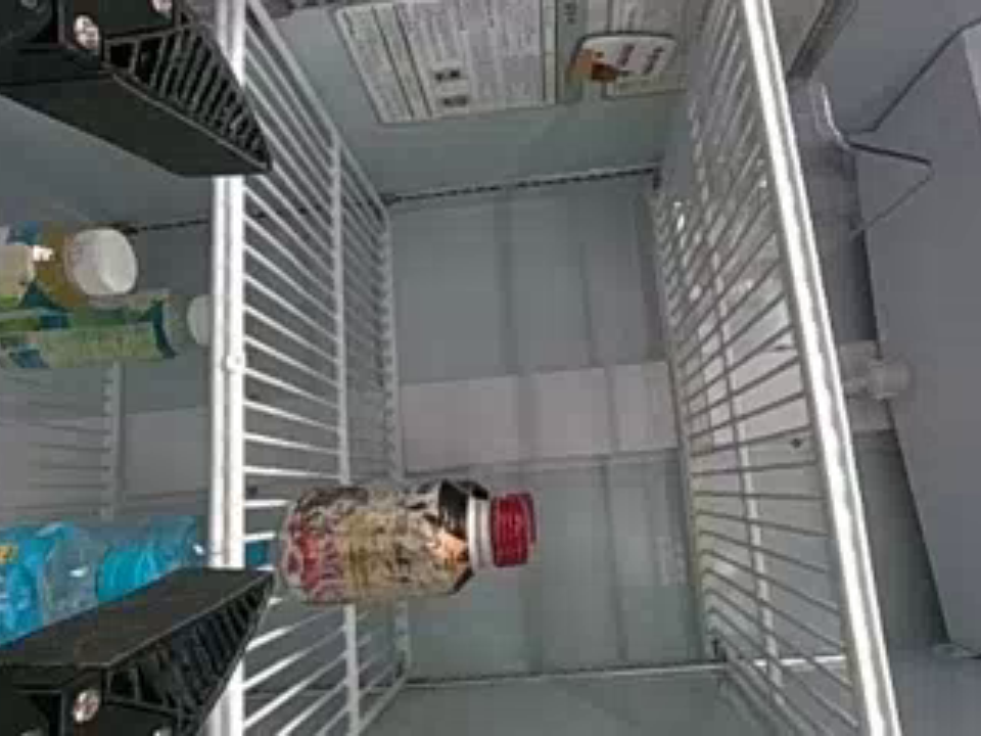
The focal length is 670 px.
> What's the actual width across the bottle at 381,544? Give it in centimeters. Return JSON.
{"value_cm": 5.7}
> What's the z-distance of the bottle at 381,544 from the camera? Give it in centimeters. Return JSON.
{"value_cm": 34.8}
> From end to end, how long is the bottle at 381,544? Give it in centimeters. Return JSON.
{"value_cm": 13.4}
